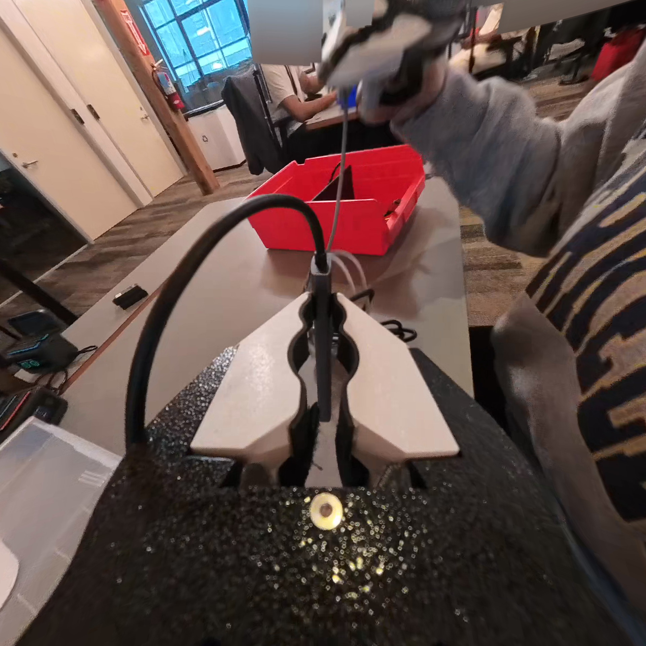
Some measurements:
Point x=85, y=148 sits 3.40 m from the camera.
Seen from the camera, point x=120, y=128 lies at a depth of 3.75 m.
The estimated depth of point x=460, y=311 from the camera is 0.34 m.
